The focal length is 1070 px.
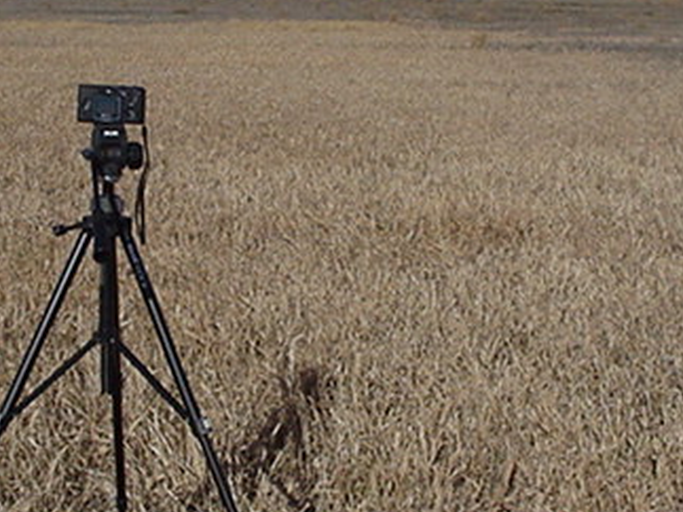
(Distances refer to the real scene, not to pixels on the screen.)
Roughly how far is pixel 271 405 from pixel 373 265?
92.8 inches

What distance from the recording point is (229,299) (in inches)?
216

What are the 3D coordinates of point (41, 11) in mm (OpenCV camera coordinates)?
(-13631, -11104, 47431)

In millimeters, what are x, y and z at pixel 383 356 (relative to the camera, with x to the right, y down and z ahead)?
(184, 444, 4798)

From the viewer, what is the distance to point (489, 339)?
508 centimetres

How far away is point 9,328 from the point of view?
4952 mm

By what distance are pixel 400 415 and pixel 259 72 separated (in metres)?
17.0

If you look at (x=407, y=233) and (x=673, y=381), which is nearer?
(x=673, y=381)

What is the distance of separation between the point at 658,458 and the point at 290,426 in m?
1.33

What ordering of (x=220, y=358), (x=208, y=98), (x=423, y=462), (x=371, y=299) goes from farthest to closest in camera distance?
(x=208, y=98)
(x=371, y=299)
(x=220, y=358)
(x=423, y=462)

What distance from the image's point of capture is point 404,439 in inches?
156

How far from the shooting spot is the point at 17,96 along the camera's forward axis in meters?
15.5

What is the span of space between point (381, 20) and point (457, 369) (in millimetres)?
41720

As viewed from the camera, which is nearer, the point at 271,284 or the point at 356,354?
the point at 356,354

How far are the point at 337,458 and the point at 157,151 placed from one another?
764 centimetres

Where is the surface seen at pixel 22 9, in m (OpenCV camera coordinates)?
(-15.03, -11.62, 49.12)

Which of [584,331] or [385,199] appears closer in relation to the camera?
[584,331]

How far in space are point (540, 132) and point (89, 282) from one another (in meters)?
8.54

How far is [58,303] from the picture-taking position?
2545 millimetres

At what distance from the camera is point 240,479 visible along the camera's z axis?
3.69 meters

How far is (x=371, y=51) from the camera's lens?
27.4 m

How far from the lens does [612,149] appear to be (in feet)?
39.0

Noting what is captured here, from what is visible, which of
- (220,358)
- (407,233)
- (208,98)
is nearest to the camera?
(220,358)
